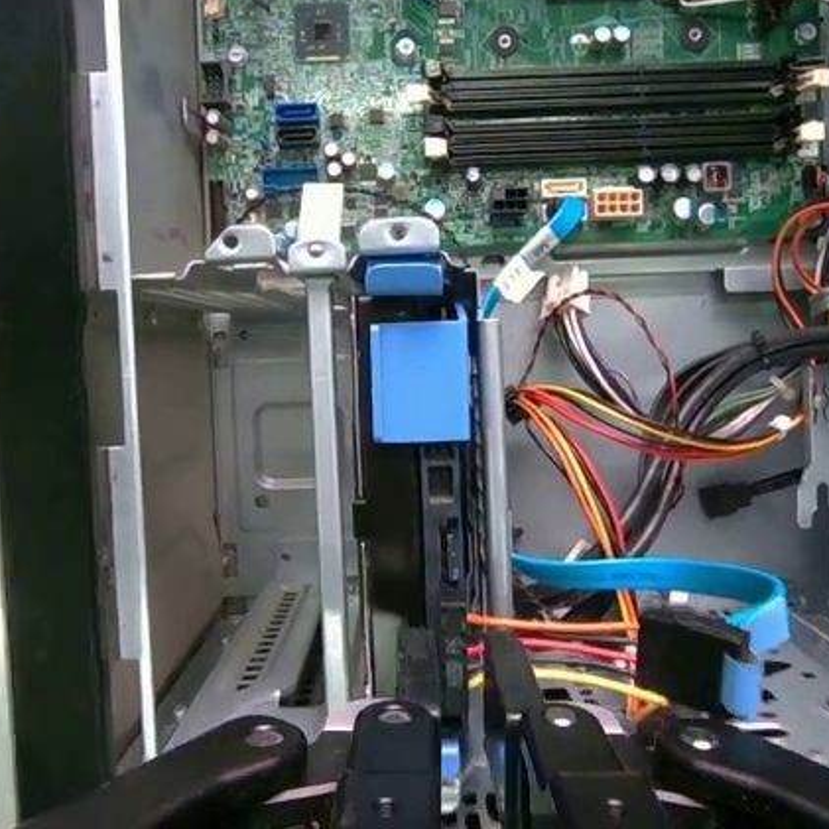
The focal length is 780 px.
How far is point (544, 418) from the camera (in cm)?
26.6
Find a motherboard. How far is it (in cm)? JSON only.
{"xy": [473, 56], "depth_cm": 30.5}
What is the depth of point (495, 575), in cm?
18.0
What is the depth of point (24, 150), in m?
0.15
